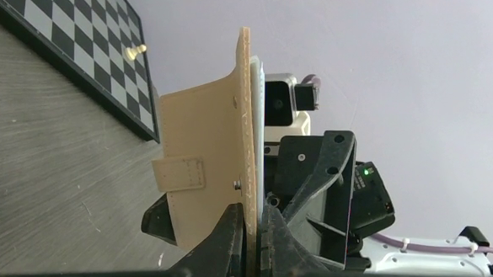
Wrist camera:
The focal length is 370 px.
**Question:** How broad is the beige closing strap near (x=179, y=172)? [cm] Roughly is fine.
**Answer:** That'd be about 2 cm.

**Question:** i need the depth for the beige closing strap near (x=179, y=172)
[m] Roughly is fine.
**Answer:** Close to 0.20 m.

